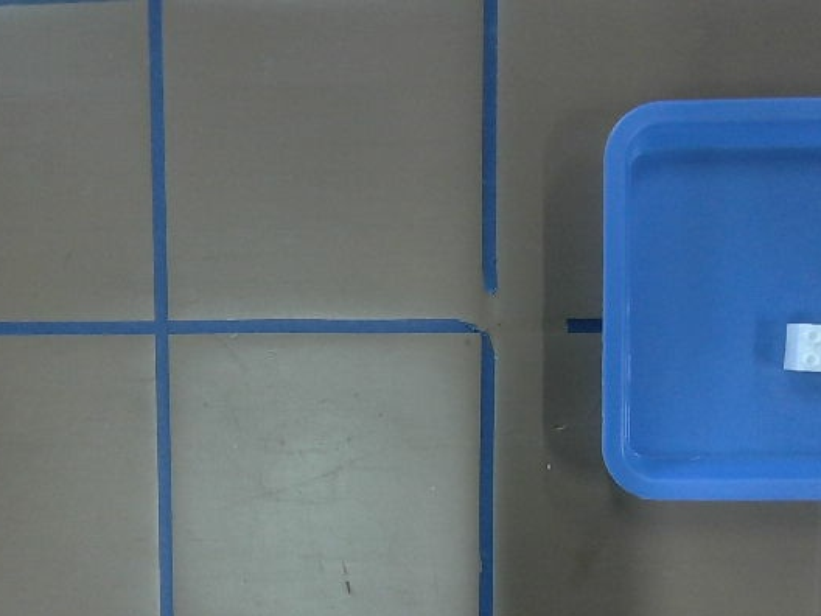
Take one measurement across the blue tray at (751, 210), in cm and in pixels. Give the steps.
Actual size ≈ 26.5 cm
Edges: (751, 100), (751, 498)
Size in pixels = 498 − 100 = 398 px
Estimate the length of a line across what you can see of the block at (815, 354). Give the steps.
Actual size ≈ 3.1 cm
Edges: (814, 370), (818, 325)
Size in pixels = √((818 − 814)² + (370 − 325)²) = 45 px
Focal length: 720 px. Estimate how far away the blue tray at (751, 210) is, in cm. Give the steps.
Distance from the camera = focal length × actual size ÷ size in pixels = 720 × 26.5 ÷ 398 = 47.9 cm
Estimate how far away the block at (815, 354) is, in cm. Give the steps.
Distance from the camera = focal length × actual size ÷ size in pixels = 720 × 3.1 ÷ 45 = 49.6 cm
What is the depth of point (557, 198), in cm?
51.5
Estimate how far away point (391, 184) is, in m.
0.522
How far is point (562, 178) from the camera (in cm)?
51.4
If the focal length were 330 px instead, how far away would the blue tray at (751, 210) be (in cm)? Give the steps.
Distance from the camera = focal length × actual size ÷ size in pixels = 330 × 26.5 ÷ 398 = 22.0 cm
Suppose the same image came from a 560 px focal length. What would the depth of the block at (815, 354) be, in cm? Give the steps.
Distance from the camera = focal length × actual size ÷ size in pixels = 560 × 3.1 ÷ 45 = 38.6 cm
